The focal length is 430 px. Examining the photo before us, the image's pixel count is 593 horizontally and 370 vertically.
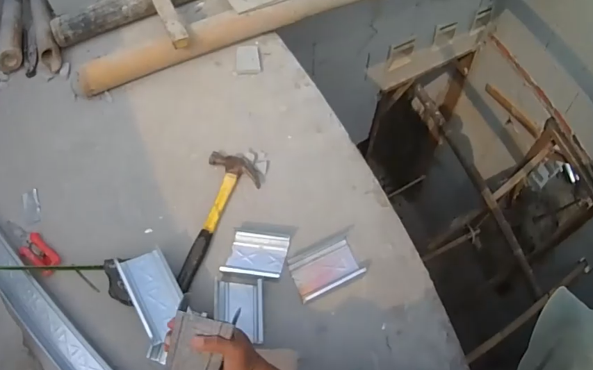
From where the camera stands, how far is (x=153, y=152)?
2.592 ft

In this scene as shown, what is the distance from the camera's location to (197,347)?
493 millimetres

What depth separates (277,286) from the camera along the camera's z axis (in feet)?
2.263

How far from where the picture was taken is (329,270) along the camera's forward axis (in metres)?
0.700

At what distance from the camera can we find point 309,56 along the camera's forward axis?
1708mm

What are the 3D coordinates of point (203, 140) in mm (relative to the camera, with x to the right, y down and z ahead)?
(-177, -85, 804)

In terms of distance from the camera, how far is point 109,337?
24.89 inches

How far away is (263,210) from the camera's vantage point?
0.749 metres

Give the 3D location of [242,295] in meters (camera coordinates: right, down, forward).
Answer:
(-0.080, 0.177, 0.668)

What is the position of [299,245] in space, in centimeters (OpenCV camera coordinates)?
(0.7, 10.2, 72.5)

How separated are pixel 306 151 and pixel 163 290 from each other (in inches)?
14.15

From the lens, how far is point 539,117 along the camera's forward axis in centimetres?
210.1

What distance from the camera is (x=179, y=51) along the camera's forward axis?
2.844 ft
